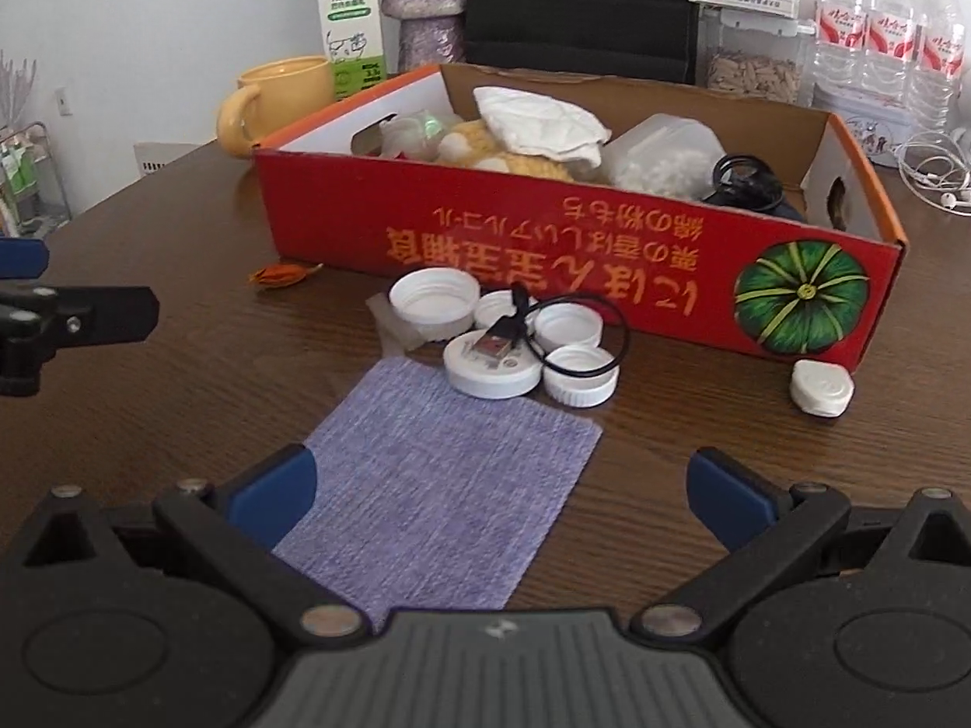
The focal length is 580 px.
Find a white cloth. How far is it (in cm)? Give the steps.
Location: (530, 123)
Opposite edges: (481, 114), (607, 140)
Span in pixels = √((607 - 481)² + (140 - 114)²) = 129 px
Physical span ≈ 7.6 cm
Depth = focal length × physical span / span in pixels = 580 × 7.6 / 129 = 34.2 cm
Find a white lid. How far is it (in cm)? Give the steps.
Location: (478, 376)
Opposite edges: (443, 351), (538, 383)
Span in pixels = √((538 - 443)² + (383 - 351)²) = 100 px
Physical span ≈ 4.1 cm
Depth = focal length × physical span / span in pixels = 580 × 4.1 / 100 = 23.8 cm
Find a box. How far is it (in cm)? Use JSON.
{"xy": [742, 281], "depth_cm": 22.6}
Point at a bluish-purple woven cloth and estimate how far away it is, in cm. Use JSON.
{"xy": [444, 492], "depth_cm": 19.0}
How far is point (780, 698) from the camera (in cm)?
4.0
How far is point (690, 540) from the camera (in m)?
0.173
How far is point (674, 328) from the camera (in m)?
0.253
